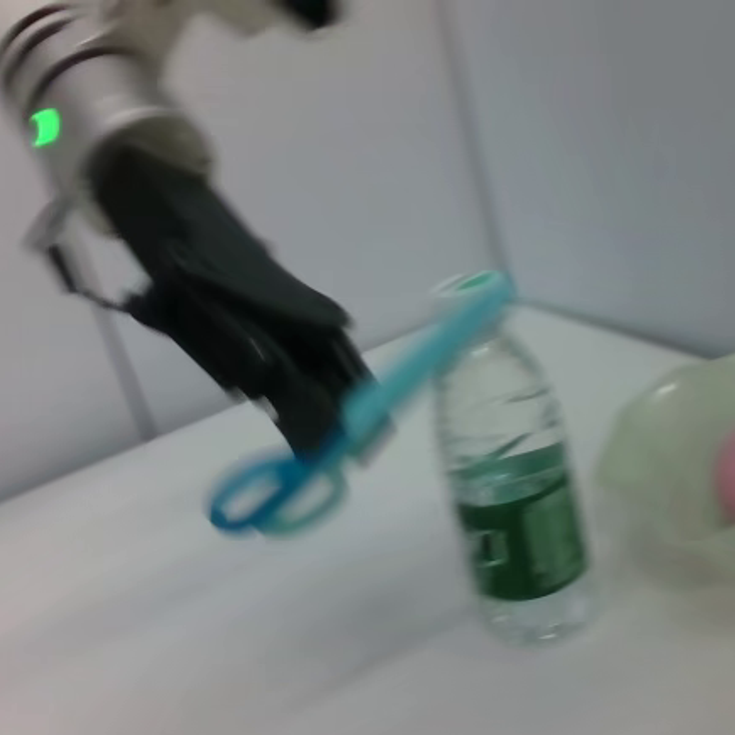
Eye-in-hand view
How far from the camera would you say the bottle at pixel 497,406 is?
The camera is 45.3 cm from the bottle at pixel 497,406.
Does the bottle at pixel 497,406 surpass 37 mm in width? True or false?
True
